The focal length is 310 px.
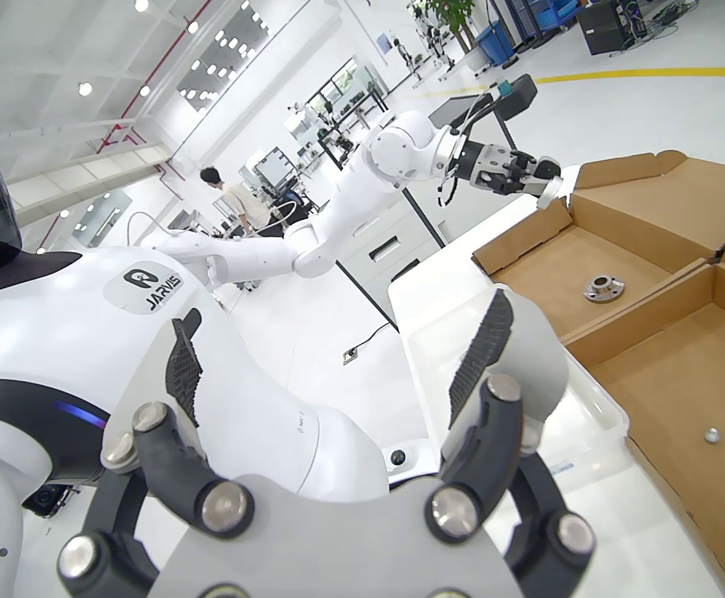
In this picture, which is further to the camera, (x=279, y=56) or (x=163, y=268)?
(x=279, y=56)

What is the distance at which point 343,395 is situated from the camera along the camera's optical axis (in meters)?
2.041

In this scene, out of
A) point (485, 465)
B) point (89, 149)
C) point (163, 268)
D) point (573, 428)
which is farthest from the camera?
point (89, 149)

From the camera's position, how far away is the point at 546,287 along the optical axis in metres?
0.592

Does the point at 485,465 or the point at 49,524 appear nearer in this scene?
the point at 485,465

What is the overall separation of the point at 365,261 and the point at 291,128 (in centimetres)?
530.5

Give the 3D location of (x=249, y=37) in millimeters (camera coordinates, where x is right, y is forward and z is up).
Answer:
(-1902, 4805, 4366)

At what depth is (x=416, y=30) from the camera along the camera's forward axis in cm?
445.4

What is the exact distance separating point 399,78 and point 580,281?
571.6 cm

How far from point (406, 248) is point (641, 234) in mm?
704

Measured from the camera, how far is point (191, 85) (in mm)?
5101

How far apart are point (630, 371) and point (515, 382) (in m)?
0.464

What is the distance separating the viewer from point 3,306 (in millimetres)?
255

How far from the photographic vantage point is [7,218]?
0.319 metres

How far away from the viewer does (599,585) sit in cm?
28.4

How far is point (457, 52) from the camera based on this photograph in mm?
4332

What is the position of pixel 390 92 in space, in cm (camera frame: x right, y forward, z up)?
(41.0, 493.7, 337.0)

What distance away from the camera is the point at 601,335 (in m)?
0.414

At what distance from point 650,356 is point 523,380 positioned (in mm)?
472

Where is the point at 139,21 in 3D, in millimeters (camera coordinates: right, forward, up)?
(-3093, 3779, 3881)

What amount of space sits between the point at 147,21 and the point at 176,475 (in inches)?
247.88

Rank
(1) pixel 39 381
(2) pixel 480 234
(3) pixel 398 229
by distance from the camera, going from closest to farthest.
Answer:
(1) pixel 39 381
(2) pixel 480 234
(3) pixel 398 229

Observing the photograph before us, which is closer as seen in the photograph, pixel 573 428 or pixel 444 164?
pixel 573 428
